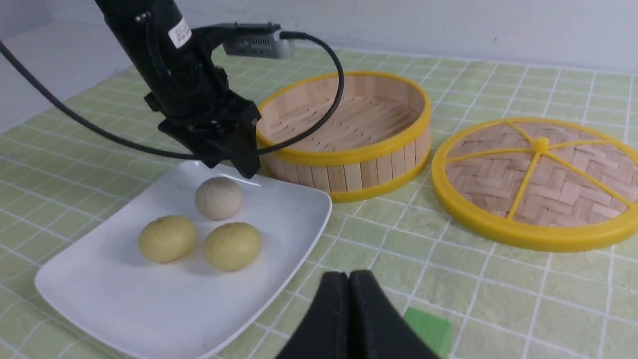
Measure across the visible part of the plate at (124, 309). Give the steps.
Actual span ≈ 24.4 cm
Opposite edges: (93, 336), (296, 184)
Apparent span = √((296 - 93)² + (336 - 184)²) = 254 px
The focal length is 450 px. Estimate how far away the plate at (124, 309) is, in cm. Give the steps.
Depth = focal length · actual span / apparent span = 450 · 24.4 / 254 = 43.2 cm
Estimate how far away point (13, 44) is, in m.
1.25
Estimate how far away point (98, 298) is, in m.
0.43
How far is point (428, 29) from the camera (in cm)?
80.6
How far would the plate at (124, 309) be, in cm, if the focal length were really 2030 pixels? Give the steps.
Depth = focal length · actual span / apparent span = 2030 · 24.4 / 254 = 195.0 cm
